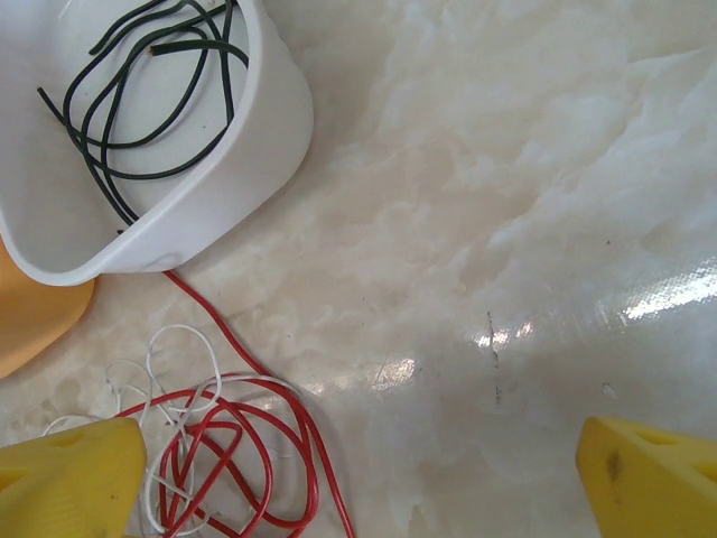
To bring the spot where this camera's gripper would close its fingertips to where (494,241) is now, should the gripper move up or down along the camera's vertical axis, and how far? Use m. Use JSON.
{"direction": "up", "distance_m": 0.049}

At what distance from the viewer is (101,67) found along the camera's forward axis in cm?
28.2

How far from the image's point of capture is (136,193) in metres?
0.26

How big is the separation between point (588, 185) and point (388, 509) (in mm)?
159

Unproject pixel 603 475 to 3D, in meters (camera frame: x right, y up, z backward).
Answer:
(0.048, -0.040, -0.086)

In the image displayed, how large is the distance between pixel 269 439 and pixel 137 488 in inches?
5.21

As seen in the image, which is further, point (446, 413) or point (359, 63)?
point (359, 63)

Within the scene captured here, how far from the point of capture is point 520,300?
0.18 meters

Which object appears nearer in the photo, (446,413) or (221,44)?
(446,413)

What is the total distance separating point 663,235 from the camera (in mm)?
159

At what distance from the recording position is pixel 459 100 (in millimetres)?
192

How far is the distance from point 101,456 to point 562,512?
16.2cm

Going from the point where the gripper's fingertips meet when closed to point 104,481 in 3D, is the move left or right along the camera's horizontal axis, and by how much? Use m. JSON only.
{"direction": "left", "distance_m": 0.047}

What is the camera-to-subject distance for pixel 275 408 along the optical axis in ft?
0.72

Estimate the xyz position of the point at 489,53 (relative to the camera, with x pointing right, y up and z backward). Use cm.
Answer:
(5.6, 9.5, -18.8)

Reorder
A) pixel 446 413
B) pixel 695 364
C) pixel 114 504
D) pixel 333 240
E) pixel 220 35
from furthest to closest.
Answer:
pixel 220 35 → pixel 333 240 → pixel 446 413 → pixel 695 364 → pixel 114 504

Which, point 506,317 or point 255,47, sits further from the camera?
point 506,317

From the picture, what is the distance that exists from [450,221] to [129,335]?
7.85 inches

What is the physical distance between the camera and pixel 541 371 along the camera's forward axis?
0.565ft

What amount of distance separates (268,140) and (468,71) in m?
0.09

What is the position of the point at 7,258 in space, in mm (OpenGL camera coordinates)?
(-172, 8, -213)

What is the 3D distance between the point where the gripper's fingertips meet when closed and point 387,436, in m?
0.11

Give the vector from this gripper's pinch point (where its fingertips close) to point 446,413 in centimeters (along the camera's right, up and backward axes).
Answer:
(3.6, -2.3, -9.2)

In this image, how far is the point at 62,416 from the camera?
280 millimetres

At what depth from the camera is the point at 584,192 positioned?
0.559 feet

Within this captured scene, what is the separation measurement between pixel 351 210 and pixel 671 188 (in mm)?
128

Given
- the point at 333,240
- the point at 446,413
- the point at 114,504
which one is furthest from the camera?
the point at 333,240
